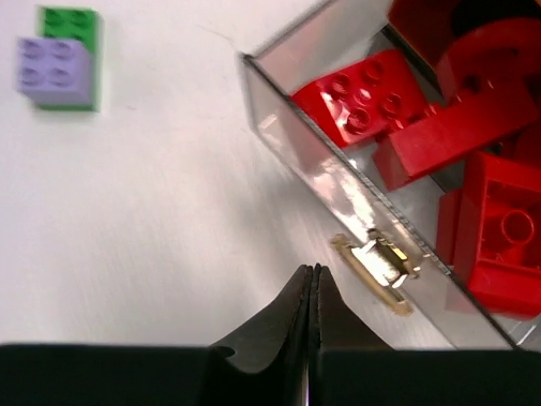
The lilac brick seen at 54,73 sits on which side of the fingers, left or right? -> left
How far does the hand have to reach forward to get level with the lilac brick seen at 54,73? Report lengths in cm. Round it. -> ~13cm
